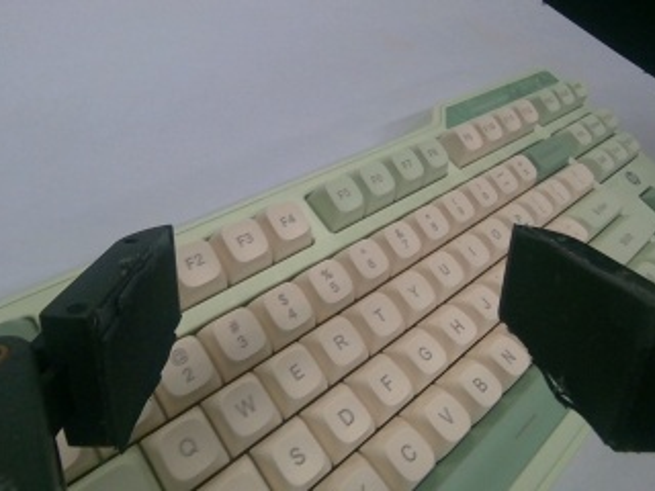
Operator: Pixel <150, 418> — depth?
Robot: 11.2cm
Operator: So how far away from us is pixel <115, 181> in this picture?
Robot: 19.1cm
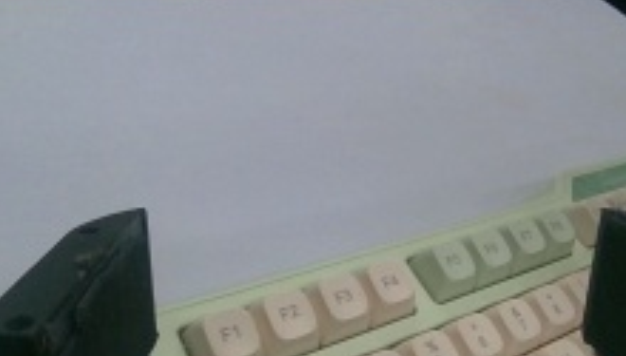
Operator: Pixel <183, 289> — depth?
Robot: 21.5cm
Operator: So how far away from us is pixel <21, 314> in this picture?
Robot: 6.7cm
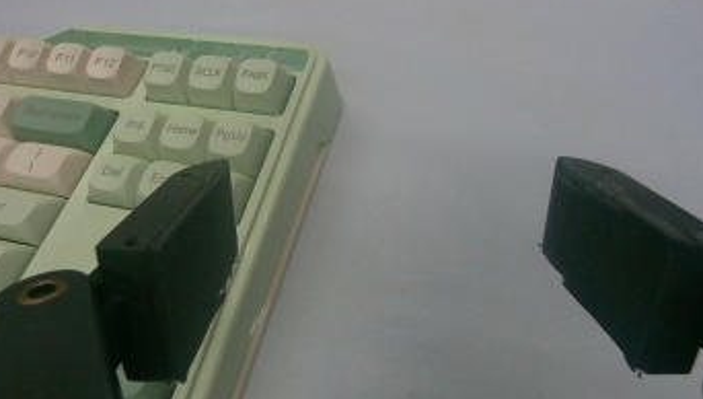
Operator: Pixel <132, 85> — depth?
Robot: 17.3cm
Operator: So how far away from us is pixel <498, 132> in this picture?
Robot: 18.2cm
